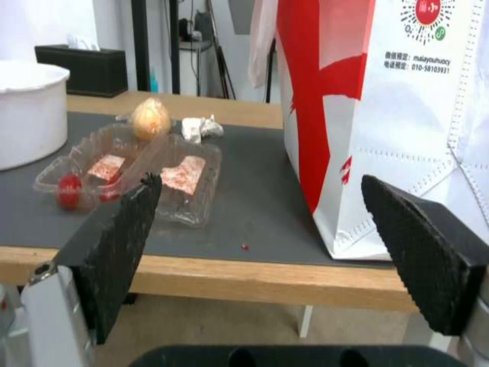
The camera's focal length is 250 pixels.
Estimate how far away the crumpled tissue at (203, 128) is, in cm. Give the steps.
True span ≈ 8.7 cm
Edges: (180, 131), (222, 127)
Apparent span = √((222 - 180)² + (131 - 127)²) = 42 px
Distance from the camera = focal length · true span / apparent span = 250 · 8.7 / 42 = 51.8 cm
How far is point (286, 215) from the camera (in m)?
0.339
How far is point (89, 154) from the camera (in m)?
0.366
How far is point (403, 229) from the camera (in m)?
0.096
